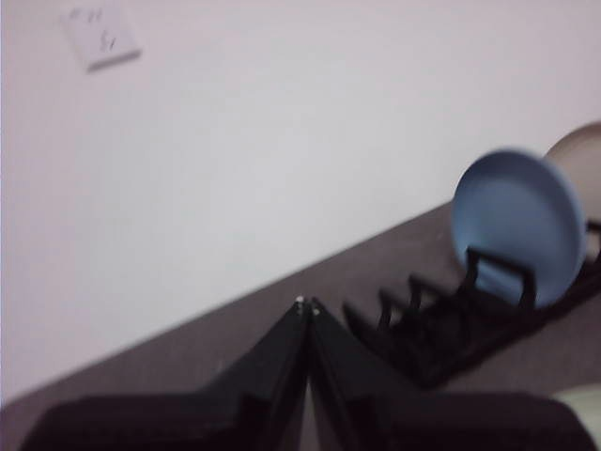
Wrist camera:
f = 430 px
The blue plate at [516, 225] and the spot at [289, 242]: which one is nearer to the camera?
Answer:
blue plate at [516, 225]
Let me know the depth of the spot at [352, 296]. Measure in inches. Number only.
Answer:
27.7
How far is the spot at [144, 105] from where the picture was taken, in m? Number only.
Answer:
0.708
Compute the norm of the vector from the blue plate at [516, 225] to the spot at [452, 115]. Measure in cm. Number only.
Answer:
45.1
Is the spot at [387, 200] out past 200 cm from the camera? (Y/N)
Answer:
N
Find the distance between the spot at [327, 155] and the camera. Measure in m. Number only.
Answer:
0.845
